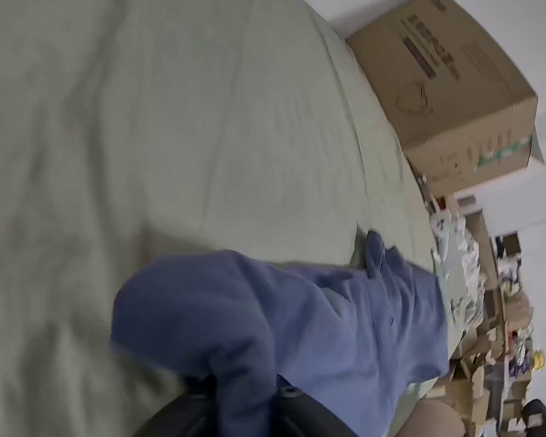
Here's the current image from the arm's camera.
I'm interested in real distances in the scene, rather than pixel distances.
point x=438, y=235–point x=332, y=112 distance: 56.7 centimetres
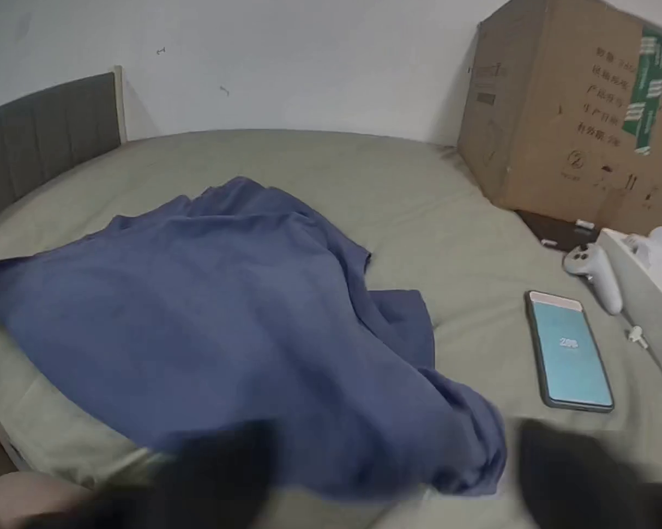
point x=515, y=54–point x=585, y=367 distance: 64.4 centimetres
